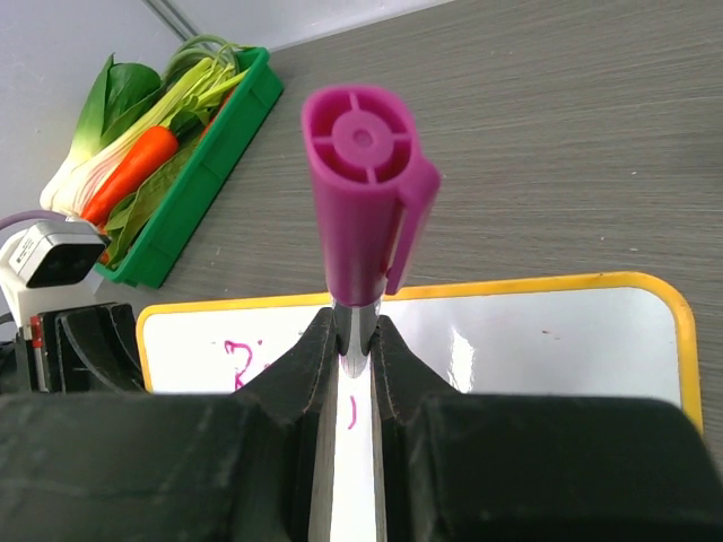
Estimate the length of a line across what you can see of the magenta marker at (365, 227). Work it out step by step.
True size ≈ 1.5 cm
Edges: (320, 235), (425, 218)
Size in the image = √((425 - 320)² + (235 - 218)²) = 106 px
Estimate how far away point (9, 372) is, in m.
0.284
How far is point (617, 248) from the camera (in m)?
0.306
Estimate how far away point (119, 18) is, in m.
0.702
